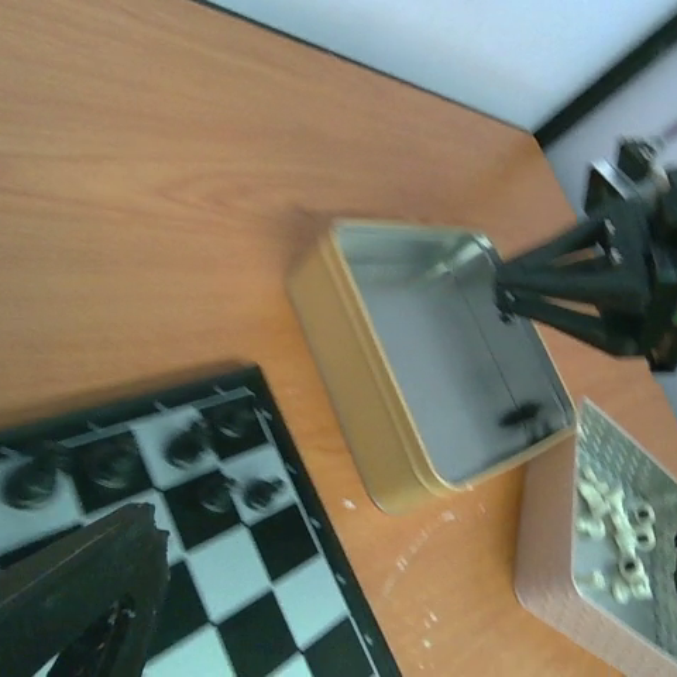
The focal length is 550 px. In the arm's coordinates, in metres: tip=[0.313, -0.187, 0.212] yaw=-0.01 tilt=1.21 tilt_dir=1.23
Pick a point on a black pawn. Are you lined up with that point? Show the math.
Black pawn: pixel (185, 450)
Where the gripper would land, going straight down: (95, 662)
Gap right in the picture ~ 0.005 m
Gap up in the picture ~ 0.086 m
Picture right, in the arm's axes = (cos(yaw), sin(yaw)) = (cos(-0.01), sin(-0.01)) = (1.000, -0.010)
Picture up, in the arm's axes = (-sin(yaw), cos(yaw)) = (0.010, 1.000)
Move = gap right * picture right + gap up * picture up = 0.005 * (1.000, -0.010) + 0.086 * (0.010, 1.000) = (0.006, 0.086) m
New position = tip + move = (0.313, -0.187) + (0.006, 0.086) = (0.319, -0.101) m
Distance to move = sqrt(0.006**2 + 0.086**2) = 0.086 m
Lined up (within 0.02 m)? 0.086 >= 0.02, so no
